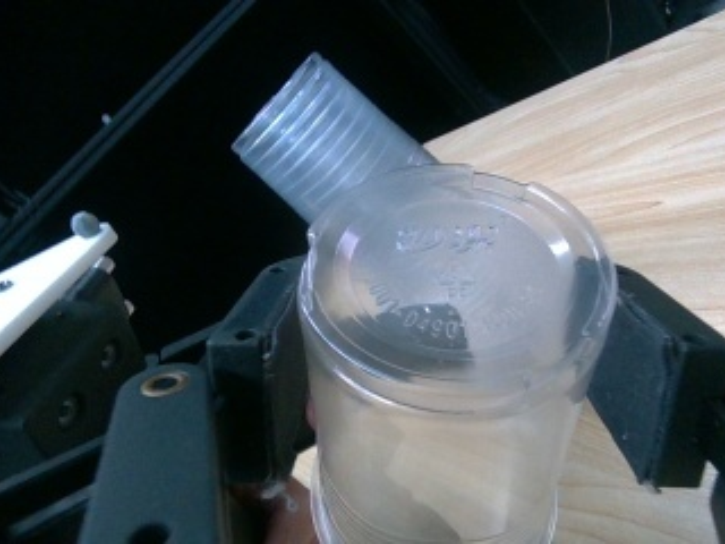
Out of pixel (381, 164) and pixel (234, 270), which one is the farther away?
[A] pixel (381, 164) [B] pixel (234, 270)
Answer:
B
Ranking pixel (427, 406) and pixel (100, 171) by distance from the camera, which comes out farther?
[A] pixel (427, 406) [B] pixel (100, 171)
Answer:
B
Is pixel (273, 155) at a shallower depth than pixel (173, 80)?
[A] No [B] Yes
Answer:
B
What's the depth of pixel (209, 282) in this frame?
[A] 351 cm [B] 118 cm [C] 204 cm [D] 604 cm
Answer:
B
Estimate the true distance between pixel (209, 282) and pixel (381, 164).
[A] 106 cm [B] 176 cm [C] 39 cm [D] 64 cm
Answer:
A
